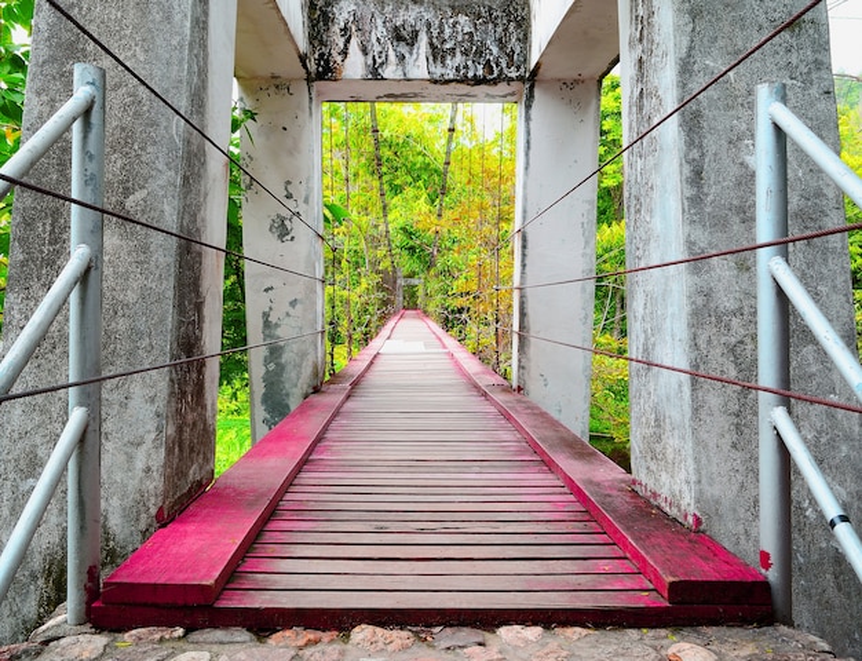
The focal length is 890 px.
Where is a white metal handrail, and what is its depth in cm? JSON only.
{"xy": [777, 349], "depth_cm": 175.2}
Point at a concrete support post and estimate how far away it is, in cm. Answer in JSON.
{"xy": [284, 248], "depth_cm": 453.4}
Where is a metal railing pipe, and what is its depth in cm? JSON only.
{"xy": [87, 354], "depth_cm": 171.2}
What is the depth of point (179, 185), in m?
2.14
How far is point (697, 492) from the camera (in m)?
2.02
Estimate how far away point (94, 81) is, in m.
1.72
